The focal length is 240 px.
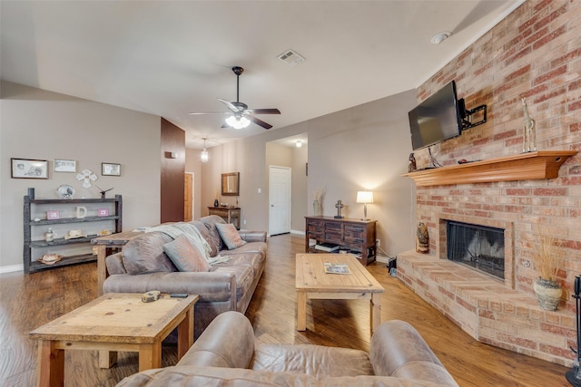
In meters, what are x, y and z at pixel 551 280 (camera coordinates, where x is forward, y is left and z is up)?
(1.73, -1.91, -0.64)

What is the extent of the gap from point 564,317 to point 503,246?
0.81 metres

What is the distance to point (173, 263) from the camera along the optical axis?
1943mm

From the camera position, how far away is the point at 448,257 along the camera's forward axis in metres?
2.94

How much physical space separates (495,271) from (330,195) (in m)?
2.88

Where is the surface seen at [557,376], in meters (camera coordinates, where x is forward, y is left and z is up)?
(1.53, -1.73, -1.19)

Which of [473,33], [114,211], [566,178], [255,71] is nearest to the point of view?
[566,178]

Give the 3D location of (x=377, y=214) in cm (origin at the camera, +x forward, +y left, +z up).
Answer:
(414, -152, -37)

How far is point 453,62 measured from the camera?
284 centimetres

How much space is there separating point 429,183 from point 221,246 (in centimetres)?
290

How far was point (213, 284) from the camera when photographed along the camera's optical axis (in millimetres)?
1756

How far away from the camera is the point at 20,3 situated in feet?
6.70

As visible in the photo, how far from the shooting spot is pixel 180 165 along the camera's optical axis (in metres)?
5.76

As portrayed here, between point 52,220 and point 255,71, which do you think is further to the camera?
point 52,220

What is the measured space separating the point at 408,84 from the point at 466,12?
1405mm

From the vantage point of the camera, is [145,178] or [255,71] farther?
[145,178]

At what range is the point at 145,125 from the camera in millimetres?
4805

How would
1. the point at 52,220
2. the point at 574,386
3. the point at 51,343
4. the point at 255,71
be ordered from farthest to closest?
1. the point at 52,220
2. the point at 255,71
3. the point at 574,386
4. the point at 51,343

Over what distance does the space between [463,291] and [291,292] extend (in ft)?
5.58

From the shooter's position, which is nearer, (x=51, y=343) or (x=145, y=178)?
(x=51, y=343)

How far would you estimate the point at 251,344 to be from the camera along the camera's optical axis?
108 cm

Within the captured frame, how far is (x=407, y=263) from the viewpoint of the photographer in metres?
2.97

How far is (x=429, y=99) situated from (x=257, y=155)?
438 centimetres
